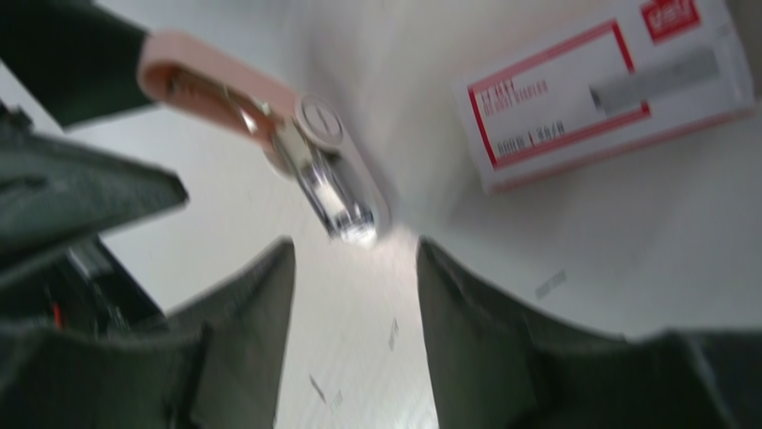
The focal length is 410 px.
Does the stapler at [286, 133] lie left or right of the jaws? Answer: left
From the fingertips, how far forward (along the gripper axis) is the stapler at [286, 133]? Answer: around 46 millimeters
